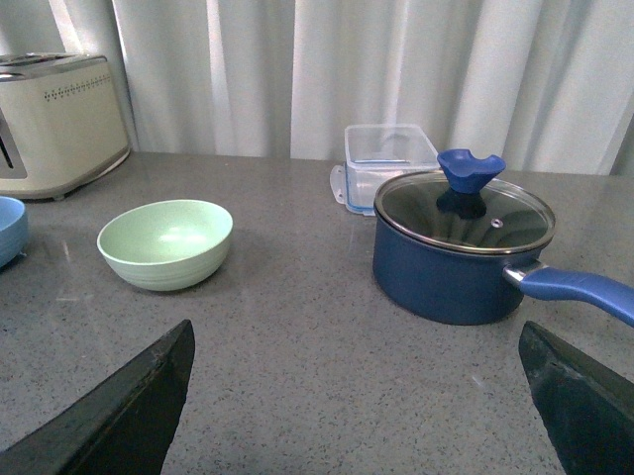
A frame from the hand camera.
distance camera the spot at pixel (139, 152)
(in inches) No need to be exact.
That's 31 in.
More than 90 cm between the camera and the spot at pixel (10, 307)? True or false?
False
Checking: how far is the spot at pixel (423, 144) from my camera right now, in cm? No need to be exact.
68 cm.
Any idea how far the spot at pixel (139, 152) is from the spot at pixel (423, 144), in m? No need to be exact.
Straight line: 0.55 m.
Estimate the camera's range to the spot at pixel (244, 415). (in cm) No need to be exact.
29 cm from the camera.
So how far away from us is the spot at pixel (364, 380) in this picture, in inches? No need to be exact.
I'd estimate 12 in.
